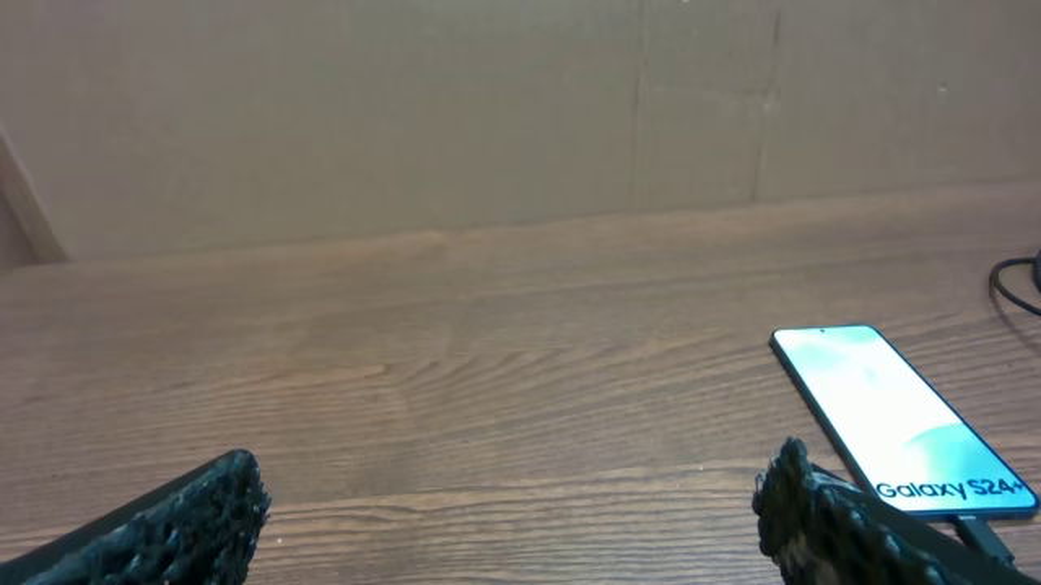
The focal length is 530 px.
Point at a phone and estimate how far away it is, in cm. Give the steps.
Location: (913, 449)
Edge pixels: (792, 328), (972, 514)
Size in the image = sqrt((972 - 792)^2 + (514 - 328)^2) = 259 px
True size: about 15.5 cm
Distance from the camera = focal length * true size / size in the image = 530 * 15.5 / 259 = 31.7 cm
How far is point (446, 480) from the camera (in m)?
0.30
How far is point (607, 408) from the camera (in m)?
0.34
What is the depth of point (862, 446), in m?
0.29
